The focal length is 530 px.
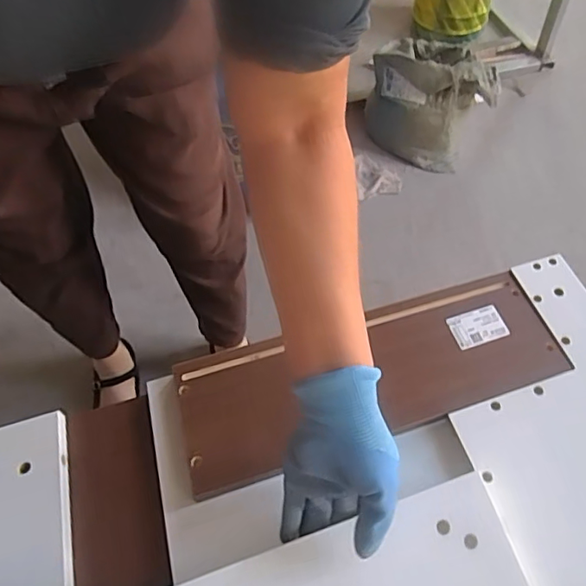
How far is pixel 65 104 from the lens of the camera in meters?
0.616

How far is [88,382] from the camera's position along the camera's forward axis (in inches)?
49.97

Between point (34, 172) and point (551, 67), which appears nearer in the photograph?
point (34, 172)

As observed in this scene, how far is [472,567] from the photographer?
43.0 cm

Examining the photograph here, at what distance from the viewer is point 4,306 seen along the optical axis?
1.334 meters

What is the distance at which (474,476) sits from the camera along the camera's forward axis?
466mm

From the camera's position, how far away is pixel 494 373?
0.552 m

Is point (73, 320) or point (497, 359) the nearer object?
point (497, 359)

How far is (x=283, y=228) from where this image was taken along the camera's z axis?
1.274 ft

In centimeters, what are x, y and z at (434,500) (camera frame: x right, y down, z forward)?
(12.5, 18.1, 45.7)

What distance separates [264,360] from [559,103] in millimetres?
1688

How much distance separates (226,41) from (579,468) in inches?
19.26

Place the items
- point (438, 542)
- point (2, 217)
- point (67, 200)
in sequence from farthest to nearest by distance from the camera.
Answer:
point (67, 200)
point (2, 217)
point (438, 542)

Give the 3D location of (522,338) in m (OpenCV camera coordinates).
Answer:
(0.255, 0.050, 0.564)

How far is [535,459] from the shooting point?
503 mm

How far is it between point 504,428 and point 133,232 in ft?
3.393

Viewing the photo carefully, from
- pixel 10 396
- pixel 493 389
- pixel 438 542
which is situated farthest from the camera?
pixel 10 396

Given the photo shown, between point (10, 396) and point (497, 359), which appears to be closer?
point (497, 359)

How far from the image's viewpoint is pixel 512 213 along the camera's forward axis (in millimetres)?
1427

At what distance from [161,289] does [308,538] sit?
0.952 m

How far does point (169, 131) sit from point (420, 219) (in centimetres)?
92.3

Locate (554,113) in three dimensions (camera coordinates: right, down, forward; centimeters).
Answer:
(89.5, -61.3, 171.1)

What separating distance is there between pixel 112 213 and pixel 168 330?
0.304 m
